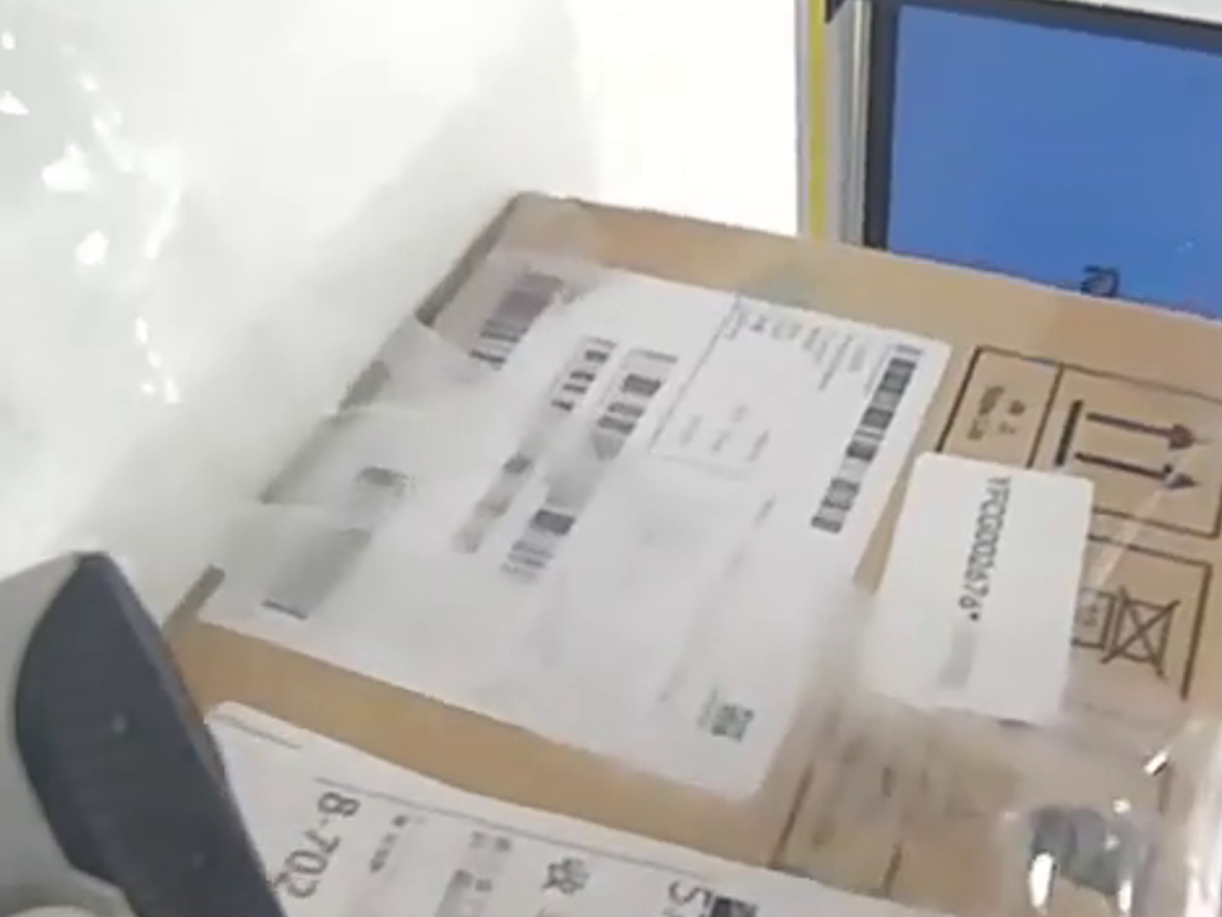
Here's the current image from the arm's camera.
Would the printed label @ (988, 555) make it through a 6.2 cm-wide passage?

yep

